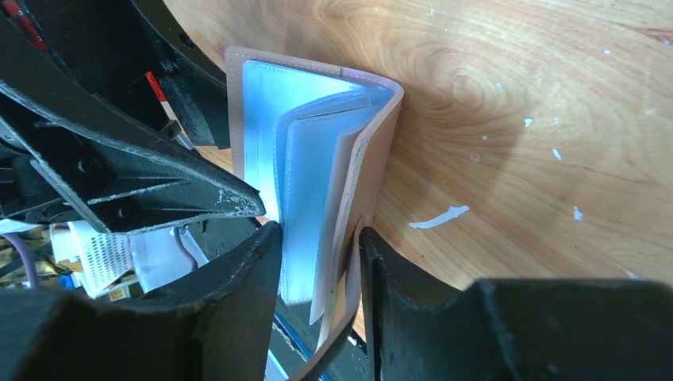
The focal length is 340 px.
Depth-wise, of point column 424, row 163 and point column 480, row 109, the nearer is point column 480, row 109.
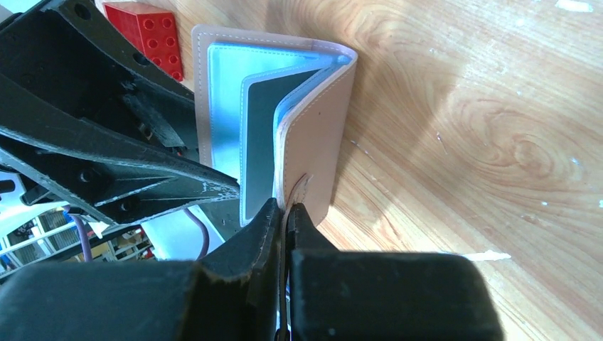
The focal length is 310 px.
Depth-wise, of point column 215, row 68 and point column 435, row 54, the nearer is point column 435, row 54.
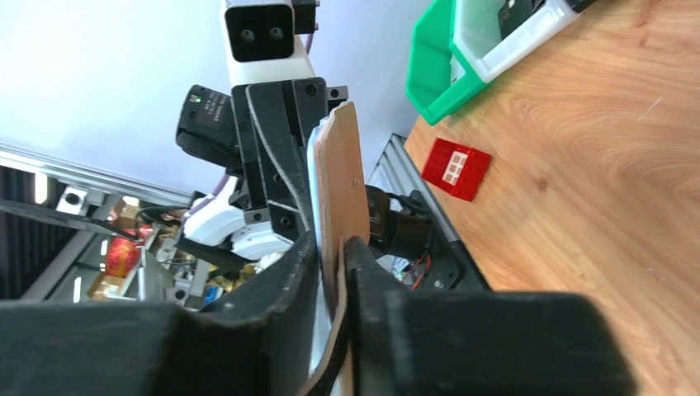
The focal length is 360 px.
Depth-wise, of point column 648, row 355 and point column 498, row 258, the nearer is point column 648, row 355.
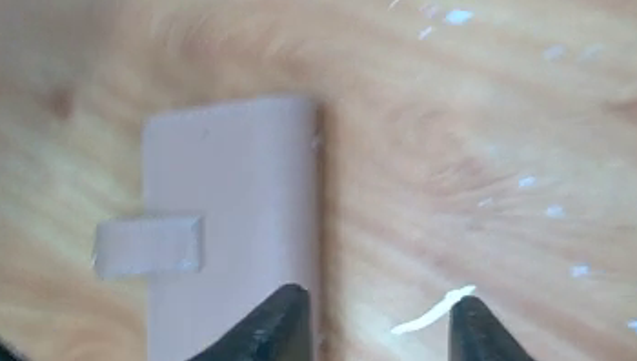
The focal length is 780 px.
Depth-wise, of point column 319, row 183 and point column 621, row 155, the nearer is point column 621, row 155.
